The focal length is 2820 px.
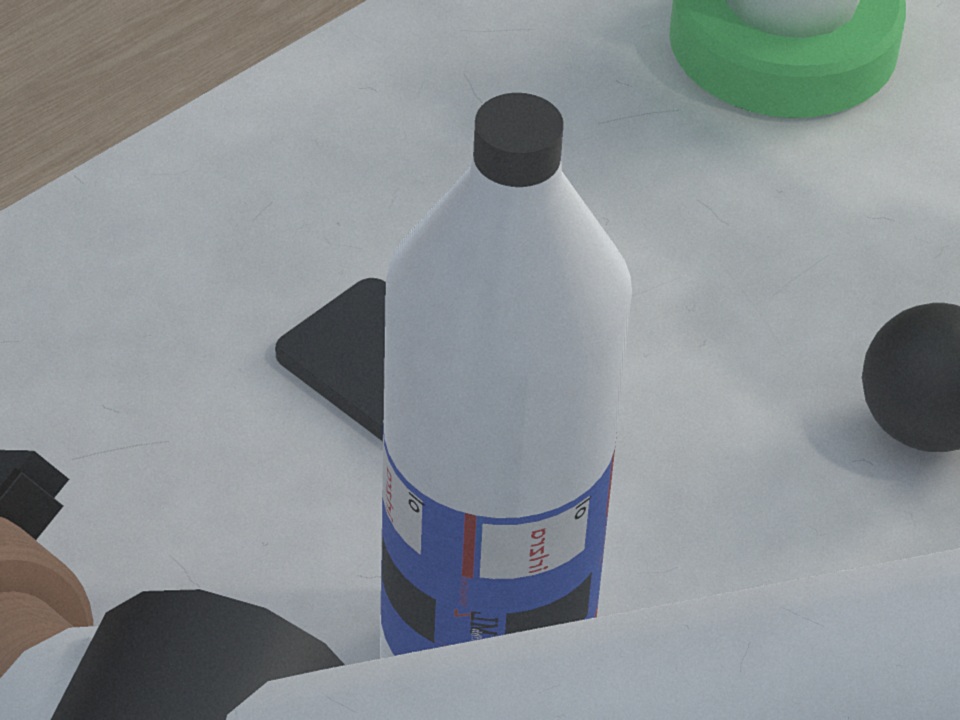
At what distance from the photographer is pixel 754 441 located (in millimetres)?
1269

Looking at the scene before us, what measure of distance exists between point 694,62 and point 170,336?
310 mm

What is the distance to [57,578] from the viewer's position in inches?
38.80

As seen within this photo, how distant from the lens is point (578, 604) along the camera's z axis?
1096 mm

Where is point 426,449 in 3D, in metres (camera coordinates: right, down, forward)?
(-0.019, 0.032, 1.021)

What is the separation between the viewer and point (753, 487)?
125.1 centimetres

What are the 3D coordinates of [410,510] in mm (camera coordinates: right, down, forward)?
(-26, 56, 1054)

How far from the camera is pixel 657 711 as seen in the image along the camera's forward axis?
2.617 ft

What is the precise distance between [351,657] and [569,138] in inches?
13.25

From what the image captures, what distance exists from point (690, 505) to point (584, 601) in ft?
0.506

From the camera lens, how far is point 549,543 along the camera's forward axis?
3.449 feet

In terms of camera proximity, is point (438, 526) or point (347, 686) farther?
point (438, 526)

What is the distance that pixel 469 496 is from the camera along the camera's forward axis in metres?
1.027

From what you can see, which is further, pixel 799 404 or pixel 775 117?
pixel 775 117

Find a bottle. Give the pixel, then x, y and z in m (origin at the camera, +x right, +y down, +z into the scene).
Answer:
(500, 396), at (0.007, 0.013, 0.985)

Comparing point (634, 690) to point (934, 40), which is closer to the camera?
point (634, 690)

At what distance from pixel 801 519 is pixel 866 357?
0.079 metres

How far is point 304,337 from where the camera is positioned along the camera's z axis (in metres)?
1.291
